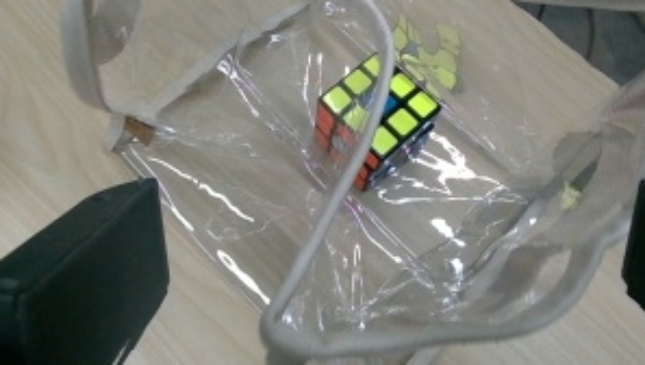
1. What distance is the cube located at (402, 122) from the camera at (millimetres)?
About 286 mm.
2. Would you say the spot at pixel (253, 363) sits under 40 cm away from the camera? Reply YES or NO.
YES.
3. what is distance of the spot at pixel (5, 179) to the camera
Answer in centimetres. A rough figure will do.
I'd say 32 cm.
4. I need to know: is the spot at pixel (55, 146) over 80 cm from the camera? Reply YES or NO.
NO.
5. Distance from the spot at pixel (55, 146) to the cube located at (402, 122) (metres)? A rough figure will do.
approx 0.23 m
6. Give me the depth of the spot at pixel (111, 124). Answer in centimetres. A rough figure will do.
Somewhere near 33 cm.
